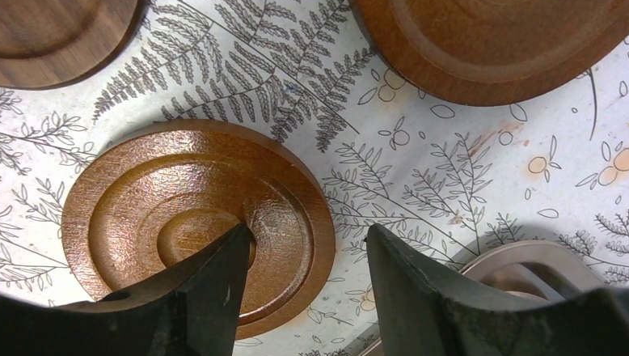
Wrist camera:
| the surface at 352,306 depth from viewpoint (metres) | 0.182 |
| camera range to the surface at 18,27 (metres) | 0.107 |
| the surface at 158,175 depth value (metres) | 0.129 |
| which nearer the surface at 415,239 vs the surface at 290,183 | surface at 290,183 |
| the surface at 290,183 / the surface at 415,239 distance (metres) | 0.070 |
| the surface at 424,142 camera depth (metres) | 0.145 |
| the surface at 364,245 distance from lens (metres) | 0.165 |
